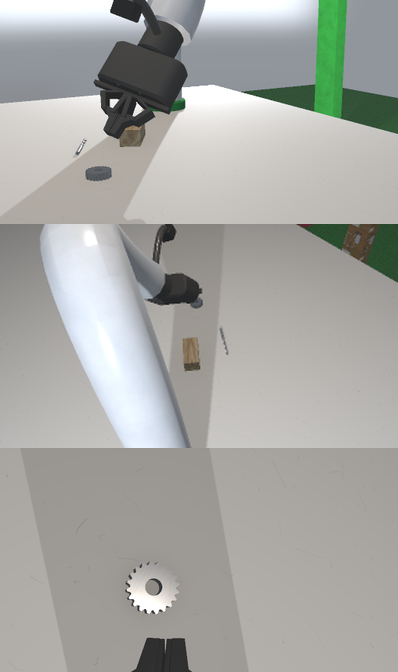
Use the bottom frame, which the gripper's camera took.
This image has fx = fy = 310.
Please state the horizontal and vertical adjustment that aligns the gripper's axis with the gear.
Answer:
Correction is 0.5 cm to the left and 0.7 cm up.
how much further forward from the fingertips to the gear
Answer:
5.3 cm forward.
